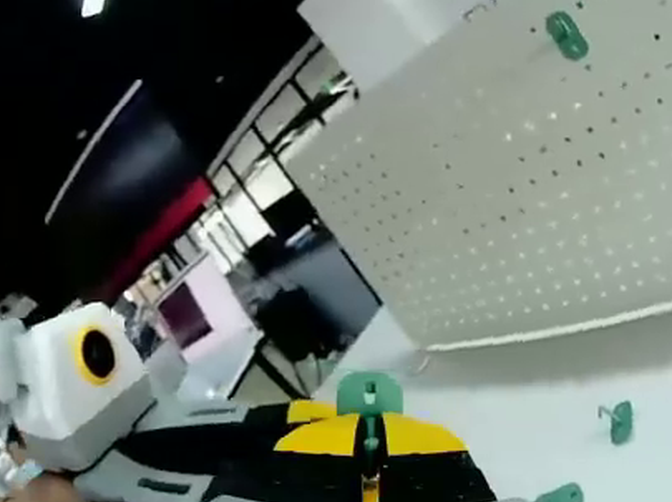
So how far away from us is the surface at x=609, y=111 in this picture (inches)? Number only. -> 8.7
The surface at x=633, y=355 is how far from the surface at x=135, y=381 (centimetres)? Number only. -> 43.4
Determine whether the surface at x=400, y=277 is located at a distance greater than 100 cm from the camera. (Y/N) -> N
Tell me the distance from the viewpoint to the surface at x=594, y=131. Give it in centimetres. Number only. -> 23.9
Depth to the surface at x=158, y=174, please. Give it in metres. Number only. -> 0.678
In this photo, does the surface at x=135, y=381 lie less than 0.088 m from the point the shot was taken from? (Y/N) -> N
